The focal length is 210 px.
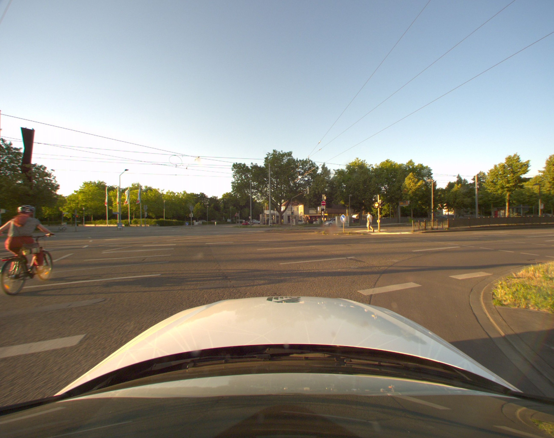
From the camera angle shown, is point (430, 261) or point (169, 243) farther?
point (169, 243)

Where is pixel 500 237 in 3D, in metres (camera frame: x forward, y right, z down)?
(12.48, 13.23, 1.15)

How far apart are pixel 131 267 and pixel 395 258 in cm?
793

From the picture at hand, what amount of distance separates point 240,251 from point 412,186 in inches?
1346

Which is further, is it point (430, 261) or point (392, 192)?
point (392, 192)

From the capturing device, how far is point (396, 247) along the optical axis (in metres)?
8.75

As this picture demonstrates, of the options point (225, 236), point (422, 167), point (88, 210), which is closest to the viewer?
point (225, 236)

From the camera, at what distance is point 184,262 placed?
6186 millimetres

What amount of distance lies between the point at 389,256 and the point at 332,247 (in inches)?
91.9

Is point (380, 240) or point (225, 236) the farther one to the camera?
point (225, 236)

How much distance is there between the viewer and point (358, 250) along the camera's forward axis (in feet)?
26.5

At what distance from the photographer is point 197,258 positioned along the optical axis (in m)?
6.82

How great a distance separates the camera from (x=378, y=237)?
1227 cm

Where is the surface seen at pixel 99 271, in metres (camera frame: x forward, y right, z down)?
(5.30, -4.63, 1.34)

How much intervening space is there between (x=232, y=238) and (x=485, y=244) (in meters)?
12.6

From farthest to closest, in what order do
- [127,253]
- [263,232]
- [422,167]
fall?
[422,167] → [263,232] → [127,253]

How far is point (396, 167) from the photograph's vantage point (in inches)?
2021

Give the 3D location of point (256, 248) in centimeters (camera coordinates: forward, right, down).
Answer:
(862, -102, 127)

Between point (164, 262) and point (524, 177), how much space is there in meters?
34.1

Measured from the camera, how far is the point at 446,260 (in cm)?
646

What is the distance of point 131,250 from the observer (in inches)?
333

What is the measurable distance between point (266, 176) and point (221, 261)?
40.5 meters

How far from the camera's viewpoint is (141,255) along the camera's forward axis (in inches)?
290
